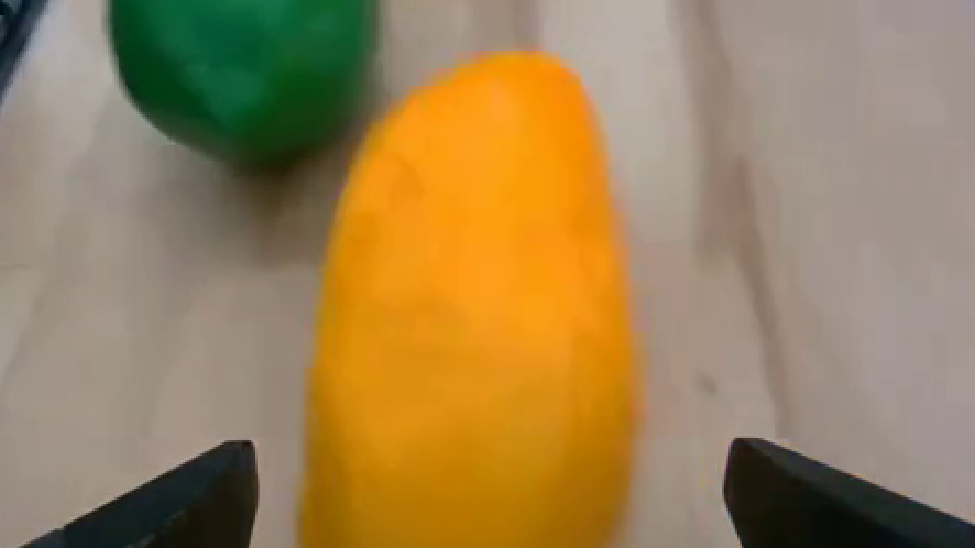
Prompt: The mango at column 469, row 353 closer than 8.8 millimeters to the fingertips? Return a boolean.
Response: False

